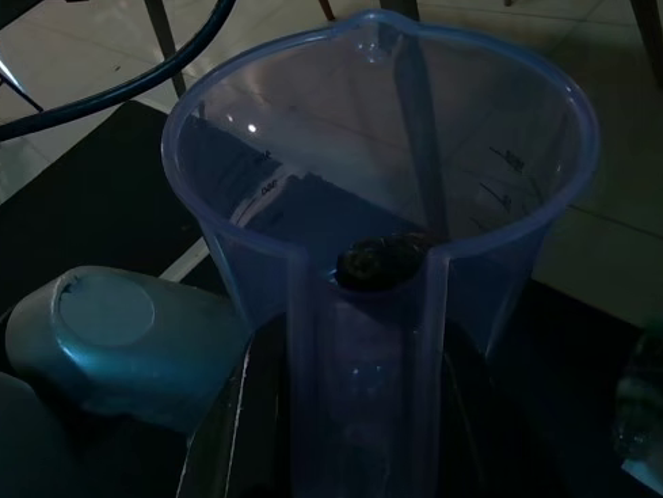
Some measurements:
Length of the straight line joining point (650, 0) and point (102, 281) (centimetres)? Around 107.1 centimetres, point to point.
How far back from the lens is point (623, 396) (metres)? Roughly 0.809 metres from the viewpoint.
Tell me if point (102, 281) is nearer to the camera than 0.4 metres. yep
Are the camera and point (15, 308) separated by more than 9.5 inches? yep
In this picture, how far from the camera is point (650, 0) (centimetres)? It's 98.1 centimetres away.
